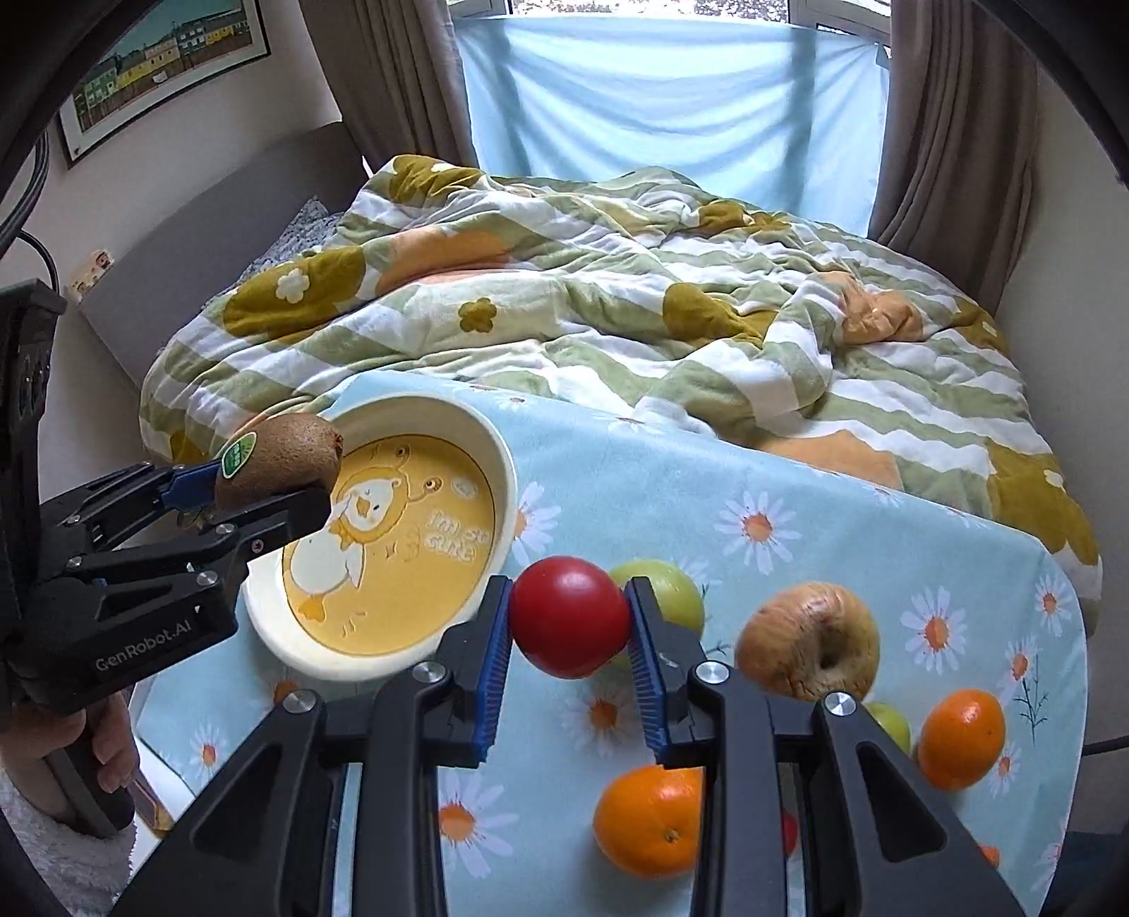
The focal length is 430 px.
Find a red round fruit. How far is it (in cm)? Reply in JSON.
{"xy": [570, 616], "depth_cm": 9.9}
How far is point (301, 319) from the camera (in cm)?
71.6
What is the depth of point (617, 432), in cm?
30.0
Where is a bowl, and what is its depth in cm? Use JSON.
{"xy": [362, 597], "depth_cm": 24.1}
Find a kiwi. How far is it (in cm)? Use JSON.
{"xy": [288, 453], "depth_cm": 13.8}
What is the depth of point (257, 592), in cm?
22.4
